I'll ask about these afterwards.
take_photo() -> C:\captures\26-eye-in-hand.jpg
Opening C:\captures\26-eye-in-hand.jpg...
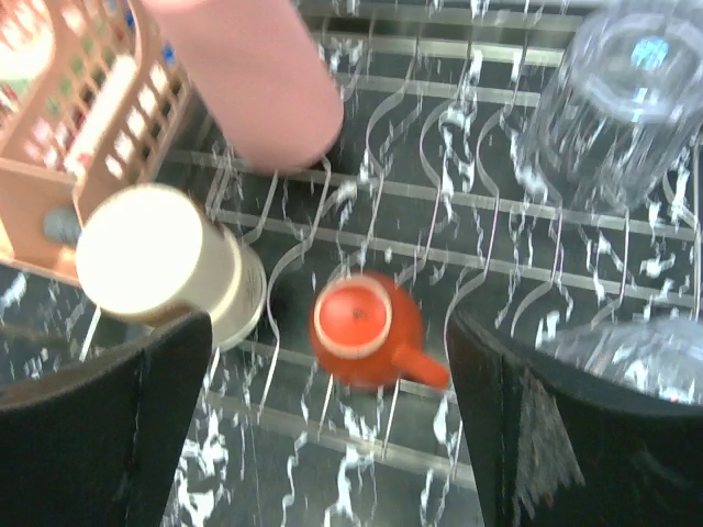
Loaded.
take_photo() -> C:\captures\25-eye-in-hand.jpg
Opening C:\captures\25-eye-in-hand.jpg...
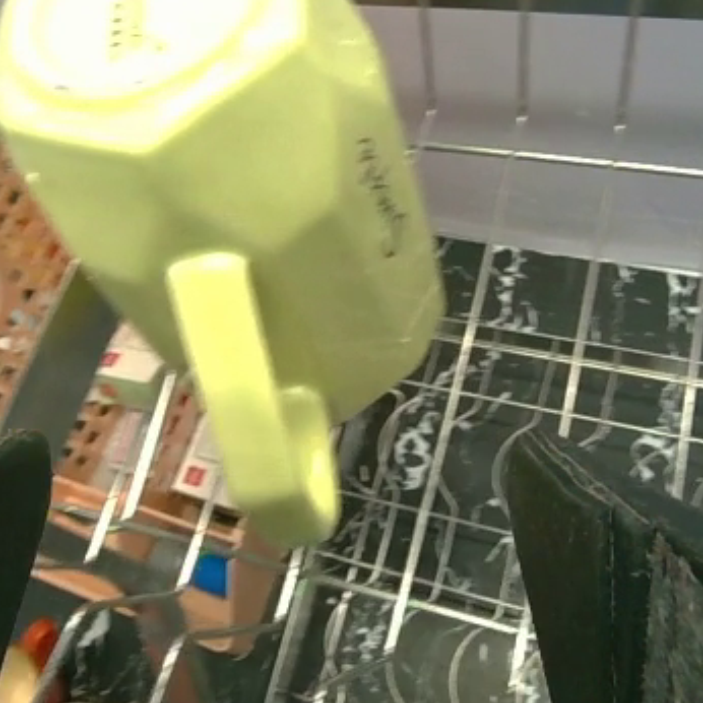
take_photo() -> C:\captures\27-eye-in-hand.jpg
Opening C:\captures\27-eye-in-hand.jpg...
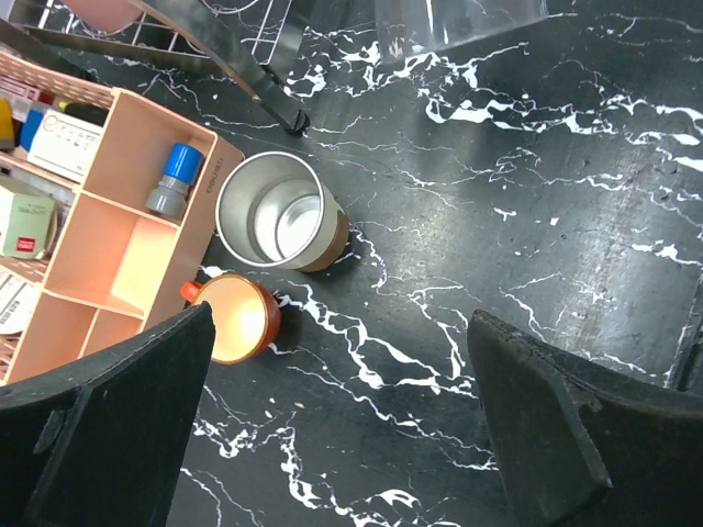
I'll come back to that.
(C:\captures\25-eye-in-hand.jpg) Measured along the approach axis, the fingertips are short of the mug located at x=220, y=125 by 0.028 m.
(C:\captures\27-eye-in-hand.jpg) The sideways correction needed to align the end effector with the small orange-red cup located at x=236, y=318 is 0.077 m to the left.
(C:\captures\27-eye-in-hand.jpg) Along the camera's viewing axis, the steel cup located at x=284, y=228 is 0.367 m out.
